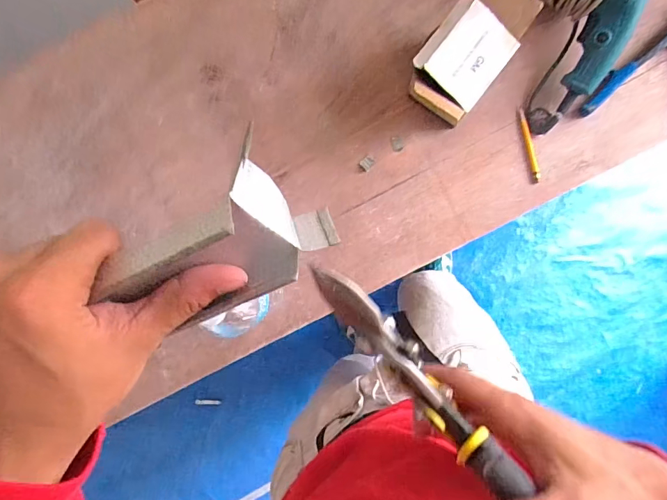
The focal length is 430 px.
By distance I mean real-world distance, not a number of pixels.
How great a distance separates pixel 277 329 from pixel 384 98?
414 millimetres

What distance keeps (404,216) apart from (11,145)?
26.53 inches

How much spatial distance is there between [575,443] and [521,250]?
124.7 centimetres

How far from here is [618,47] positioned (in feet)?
2.016

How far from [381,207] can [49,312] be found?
562 mm

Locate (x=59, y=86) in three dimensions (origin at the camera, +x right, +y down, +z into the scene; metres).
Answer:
(-0.454, -0.270, 0.708)

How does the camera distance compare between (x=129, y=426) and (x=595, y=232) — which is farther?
(x=129, y=426)

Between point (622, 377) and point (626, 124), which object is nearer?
point (626, 124)

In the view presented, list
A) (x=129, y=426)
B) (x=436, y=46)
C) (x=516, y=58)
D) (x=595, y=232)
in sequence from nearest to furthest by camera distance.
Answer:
(x=436, y=46), (x=516, y=58), (x=595, y=232), (x=129, y=426)

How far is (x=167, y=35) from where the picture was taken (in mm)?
699

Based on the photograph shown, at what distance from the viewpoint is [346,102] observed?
691 mm

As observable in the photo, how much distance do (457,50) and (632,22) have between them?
0.257 m

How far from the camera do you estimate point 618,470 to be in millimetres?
251

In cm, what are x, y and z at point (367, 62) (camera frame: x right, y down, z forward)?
(5.5, -30.2, 68.7)

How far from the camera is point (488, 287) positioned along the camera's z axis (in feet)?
4.624

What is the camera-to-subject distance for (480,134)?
26.64 inches

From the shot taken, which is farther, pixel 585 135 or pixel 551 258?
pixel 551 258

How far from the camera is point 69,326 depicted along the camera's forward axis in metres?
0.169

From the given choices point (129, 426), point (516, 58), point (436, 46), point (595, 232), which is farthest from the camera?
point (129, 426)

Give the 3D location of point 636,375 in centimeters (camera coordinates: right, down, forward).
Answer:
(99.0, 41.0, 139.5)

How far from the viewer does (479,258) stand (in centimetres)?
140.4

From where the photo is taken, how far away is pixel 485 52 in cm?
58.4

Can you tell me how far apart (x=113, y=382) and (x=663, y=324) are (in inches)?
66.59
